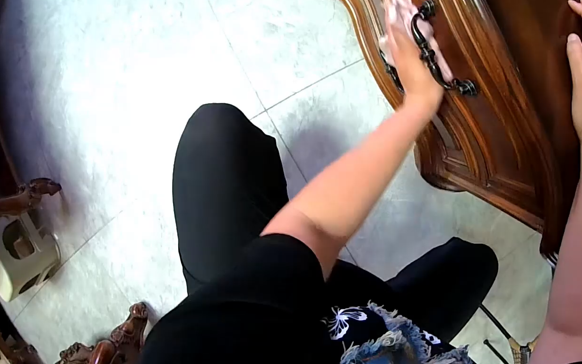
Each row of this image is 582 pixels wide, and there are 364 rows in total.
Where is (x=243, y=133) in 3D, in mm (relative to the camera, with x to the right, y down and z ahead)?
(-71, -70, 418)

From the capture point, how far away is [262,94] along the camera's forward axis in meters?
0.70

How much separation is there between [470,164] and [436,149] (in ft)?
0.50

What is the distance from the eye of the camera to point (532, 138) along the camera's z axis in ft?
0.71

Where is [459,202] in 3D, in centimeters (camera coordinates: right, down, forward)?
(49.1, 6.3, 75.1)

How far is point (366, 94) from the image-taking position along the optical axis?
68.8 cm

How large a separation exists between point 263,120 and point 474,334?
1.11 metres

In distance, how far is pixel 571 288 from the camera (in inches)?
7.32

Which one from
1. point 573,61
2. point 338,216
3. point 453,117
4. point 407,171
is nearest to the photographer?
point 573,61

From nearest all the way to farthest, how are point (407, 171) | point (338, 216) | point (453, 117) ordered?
point (338, 216)
point (453, 117)
point (407, 171)

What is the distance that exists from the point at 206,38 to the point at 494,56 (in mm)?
672

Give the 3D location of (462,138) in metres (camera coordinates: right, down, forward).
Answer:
(0.291, -0.076, 0.433)

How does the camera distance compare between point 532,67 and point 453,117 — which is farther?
point 453,117

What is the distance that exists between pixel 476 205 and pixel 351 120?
47.4 cm

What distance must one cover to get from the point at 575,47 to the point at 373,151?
274 mm

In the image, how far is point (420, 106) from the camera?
343 mm

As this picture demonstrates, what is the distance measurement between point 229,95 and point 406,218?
57.9 cm

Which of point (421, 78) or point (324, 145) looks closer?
point (421, 78)

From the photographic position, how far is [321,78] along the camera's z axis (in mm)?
685

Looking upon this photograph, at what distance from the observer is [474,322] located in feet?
2.87

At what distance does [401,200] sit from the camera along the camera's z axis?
0.74 metres

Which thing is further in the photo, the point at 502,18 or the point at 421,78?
the point at 421,78

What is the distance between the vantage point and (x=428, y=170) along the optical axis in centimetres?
63.5
